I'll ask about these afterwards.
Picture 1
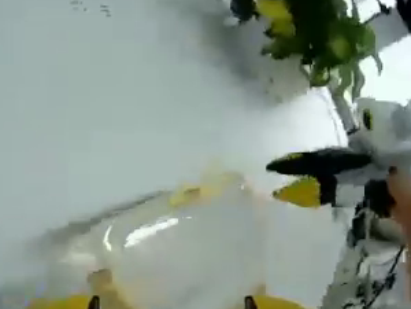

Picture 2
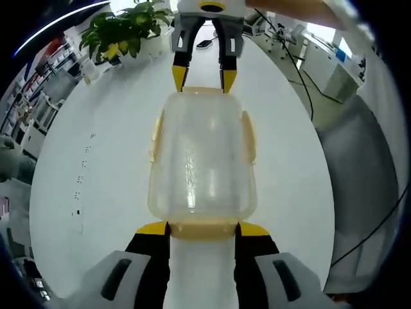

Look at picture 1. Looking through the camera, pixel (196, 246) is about 31 cm away.
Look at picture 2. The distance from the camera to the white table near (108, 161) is 25 cm.
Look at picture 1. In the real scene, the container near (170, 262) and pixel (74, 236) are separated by 11 cm, point to point.
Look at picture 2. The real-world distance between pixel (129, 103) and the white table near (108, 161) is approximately 18 cm.
